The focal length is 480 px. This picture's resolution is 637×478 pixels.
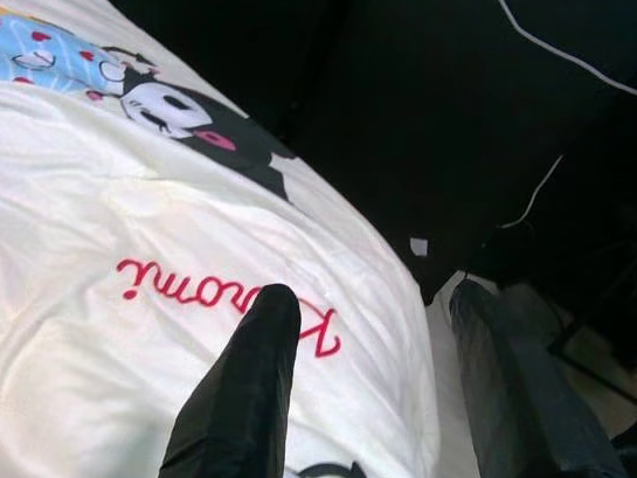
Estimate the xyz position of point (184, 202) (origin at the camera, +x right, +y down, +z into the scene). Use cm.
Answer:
(-9.1, -2.4, 32.6)

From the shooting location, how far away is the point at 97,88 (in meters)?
0.38

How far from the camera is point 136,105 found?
0.39m

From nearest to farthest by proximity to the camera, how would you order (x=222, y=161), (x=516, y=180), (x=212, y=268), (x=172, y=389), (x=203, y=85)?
1. (x=172, y=389)
2. (x=212, y=268)
3. (x=222, y=161)
4. (x=203, y=85)
5. (x=516, y=180)

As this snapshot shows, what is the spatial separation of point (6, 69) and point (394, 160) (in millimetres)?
675

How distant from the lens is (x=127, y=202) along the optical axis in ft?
1.01

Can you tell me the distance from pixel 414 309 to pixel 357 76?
571 millimetres

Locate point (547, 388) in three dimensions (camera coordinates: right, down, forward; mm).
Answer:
(34, 22, 69)

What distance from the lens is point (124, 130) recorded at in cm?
34.7

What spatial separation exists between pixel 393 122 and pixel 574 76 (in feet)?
1.00

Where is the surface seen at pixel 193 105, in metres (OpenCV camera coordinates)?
(-0.115, -0.122, 0.442)

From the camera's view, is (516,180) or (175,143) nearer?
(175,143)

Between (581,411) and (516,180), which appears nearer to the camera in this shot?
(581,411)

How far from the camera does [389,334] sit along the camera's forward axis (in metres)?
0.37

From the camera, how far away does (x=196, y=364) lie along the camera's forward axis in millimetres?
248

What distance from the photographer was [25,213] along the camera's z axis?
0.27 metres

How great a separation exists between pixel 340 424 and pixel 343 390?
22 mm

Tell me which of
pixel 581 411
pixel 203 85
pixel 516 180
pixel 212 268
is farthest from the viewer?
pixel 516 180

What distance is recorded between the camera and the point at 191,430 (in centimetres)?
6.7

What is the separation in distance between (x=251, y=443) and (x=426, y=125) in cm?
85.2

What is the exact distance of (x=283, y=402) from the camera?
0.08 metres

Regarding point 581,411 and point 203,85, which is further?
point 203,85

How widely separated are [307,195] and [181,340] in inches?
8.09
